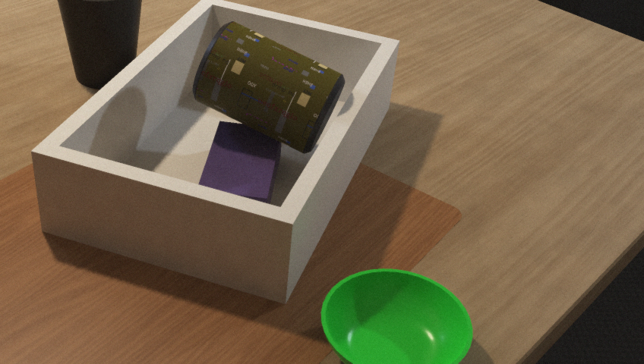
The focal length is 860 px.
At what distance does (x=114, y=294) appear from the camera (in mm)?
610

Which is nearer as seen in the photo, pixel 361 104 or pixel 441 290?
pixel 441 290

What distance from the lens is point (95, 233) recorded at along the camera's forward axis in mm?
641

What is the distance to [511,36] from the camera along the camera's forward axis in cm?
101.0

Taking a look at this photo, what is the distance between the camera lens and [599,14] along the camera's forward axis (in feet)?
8.15

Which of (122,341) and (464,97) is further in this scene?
(464,97)

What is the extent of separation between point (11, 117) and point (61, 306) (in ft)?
0.84

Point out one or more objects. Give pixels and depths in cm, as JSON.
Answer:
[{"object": "can", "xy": [267, 86], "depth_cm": 68.3}, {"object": "block", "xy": [242, 162], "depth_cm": 70.0}, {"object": "bowl", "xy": [395, 320], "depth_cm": 60.9}]

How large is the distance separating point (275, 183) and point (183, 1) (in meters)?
0.37

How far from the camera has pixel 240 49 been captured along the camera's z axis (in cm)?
68.7

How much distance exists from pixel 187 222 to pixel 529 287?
0.869ft

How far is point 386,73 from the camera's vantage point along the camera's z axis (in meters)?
0.79

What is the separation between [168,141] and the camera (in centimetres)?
76.6

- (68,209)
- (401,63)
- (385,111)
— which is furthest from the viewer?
(401,63)

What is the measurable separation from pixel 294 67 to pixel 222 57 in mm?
58

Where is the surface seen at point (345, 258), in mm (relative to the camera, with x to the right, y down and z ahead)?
(19, 60, 664)

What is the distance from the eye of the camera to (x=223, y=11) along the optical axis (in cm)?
83.5

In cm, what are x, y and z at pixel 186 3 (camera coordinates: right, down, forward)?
(-15.9, -21.0, 100.4)
